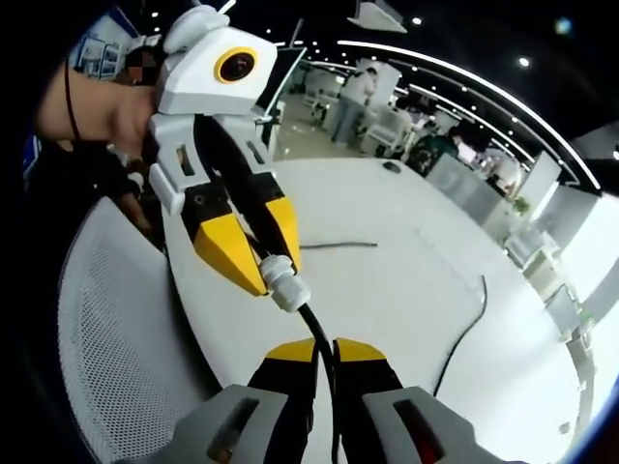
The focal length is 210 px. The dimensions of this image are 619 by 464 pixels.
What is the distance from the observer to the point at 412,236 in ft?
1.785

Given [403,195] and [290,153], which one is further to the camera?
[290,153]

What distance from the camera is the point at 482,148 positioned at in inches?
89.53

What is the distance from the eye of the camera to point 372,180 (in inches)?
29.35

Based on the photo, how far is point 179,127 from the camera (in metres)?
0.088

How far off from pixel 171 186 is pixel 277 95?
52.3 cm

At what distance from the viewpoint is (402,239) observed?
0.516 meters

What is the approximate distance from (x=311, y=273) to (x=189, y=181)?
29.2cm

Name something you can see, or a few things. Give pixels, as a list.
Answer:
- thin black cable [311, 325]

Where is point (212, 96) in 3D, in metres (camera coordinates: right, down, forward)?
(-0.067, -0.091, 0.093)

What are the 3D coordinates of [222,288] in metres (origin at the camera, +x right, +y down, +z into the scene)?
(-0.147, 0.075, 0.288)

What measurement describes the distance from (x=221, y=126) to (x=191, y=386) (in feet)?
0.943

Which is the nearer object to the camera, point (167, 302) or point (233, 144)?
point (233, 144)

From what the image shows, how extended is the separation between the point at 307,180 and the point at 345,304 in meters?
0.399

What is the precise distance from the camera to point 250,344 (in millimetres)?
241

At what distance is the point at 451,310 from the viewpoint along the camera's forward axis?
377 millimetres

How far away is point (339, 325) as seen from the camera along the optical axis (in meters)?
0.299
